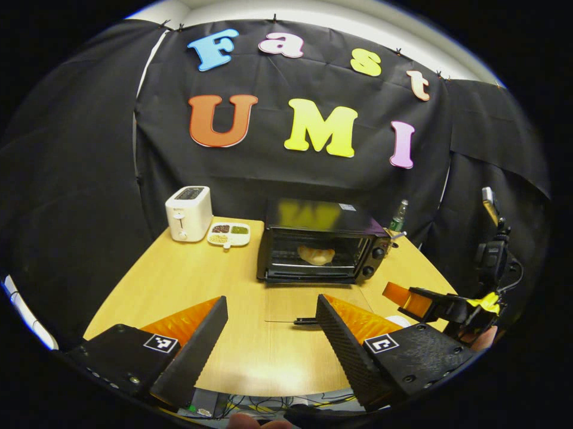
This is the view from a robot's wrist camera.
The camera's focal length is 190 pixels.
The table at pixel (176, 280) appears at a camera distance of 420 mm.
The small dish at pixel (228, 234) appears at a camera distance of 649 mm.
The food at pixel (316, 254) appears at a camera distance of 475 mm.
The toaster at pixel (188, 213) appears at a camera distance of 535 mm.
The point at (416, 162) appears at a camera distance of 836 mm.
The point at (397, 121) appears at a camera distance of 754 mm.
